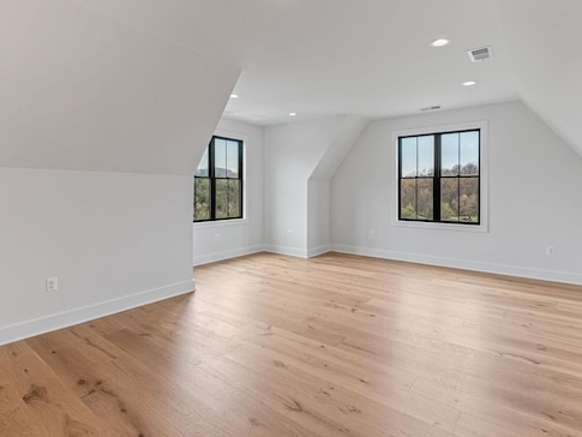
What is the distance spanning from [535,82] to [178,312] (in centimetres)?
384

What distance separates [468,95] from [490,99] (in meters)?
0.45

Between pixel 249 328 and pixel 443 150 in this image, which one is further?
pixel 443 150

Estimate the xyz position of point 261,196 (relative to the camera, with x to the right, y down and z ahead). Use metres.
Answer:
(-0.59, -0.44, 6.60)

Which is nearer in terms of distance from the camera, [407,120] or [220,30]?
[220,30]

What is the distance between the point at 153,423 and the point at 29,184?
2166 mm

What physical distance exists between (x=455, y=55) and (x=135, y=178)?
10.6 feet

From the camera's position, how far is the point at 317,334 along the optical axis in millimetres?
2910

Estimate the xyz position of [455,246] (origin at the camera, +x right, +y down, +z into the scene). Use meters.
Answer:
(2.49, 0.42, 5.45)

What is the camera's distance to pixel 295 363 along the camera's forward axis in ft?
7.93

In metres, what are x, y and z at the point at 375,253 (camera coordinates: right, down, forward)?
(1.47, 0.61, 6.23)

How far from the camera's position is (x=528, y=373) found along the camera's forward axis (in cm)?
237

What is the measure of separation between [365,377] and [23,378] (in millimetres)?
2168

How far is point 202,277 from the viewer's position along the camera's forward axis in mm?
4641

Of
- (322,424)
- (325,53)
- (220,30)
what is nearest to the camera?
(322,424)

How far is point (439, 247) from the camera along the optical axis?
18.3ft

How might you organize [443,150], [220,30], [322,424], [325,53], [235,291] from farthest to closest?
1. [443,150]
2. [235,291]
3. [325,53]
4. [220,30]
5. [322,424]

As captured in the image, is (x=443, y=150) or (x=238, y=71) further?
(x=443, y=150)

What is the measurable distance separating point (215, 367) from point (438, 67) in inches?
130

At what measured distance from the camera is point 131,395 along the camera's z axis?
6.51ft

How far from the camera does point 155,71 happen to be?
258 centimetres

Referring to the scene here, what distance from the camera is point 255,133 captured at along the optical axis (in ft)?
20.9

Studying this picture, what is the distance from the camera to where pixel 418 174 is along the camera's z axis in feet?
19.0
